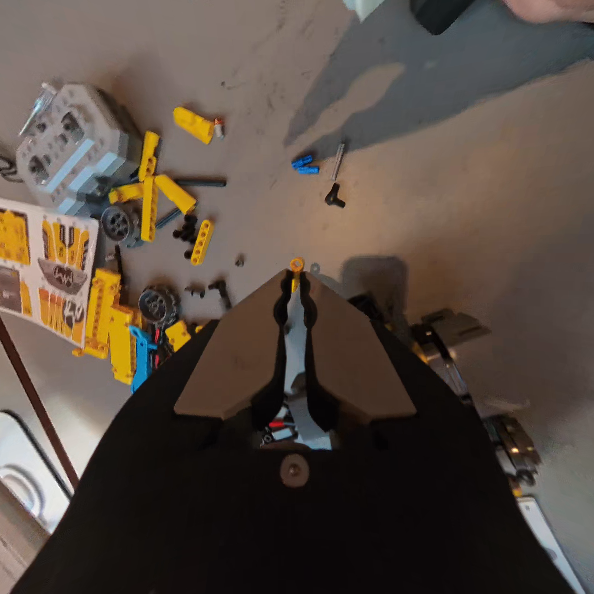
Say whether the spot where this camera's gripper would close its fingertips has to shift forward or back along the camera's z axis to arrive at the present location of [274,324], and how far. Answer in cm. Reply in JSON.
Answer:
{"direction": "back", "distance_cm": 5.9}

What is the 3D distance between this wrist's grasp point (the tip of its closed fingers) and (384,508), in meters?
0.121

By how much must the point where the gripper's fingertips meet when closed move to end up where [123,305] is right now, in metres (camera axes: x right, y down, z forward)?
(-0.170, 0.023, 0.092)

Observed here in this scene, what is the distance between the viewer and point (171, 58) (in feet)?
0.643

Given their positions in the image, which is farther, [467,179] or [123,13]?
[123,13]

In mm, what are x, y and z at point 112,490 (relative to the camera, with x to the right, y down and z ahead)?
(-37, 39, 50)

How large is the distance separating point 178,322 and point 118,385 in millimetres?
126

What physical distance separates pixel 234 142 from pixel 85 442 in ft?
1.285

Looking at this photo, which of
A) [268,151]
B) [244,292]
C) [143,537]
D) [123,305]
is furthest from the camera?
[123,305]

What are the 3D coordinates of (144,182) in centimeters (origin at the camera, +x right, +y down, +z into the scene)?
(-13.1, -9.9, 21.4)

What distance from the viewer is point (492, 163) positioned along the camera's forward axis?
6.45 inches

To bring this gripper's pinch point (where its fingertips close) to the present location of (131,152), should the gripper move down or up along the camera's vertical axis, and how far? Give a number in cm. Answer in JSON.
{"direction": "up", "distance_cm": 10.1}

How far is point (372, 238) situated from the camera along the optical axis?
0.190 metres

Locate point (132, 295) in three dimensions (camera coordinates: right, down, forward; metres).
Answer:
(-0.166, -0.002, 0.251)

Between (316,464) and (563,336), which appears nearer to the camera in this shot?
(316,464)

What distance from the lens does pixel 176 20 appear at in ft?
0.622

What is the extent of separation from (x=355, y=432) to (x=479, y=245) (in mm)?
176

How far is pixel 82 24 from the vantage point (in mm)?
206

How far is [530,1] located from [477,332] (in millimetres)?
169

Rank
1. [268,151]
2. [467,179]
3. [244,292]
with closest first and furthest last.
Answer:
[467,179] < [268,151] < [244,292]

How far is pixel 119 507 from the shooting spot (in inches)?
1.77

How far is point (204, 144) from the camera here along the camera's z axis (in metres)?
0.204

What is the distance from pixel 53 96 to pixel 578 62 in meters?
0.391

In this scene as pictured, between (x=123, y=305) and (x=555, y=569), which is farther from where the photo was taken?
(x=123, y=305)

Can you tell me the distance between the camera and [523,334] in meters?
0.179

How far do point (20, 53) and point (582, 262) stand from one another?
18.96 inches

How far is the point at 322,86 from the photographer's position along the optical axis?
0.177 metres
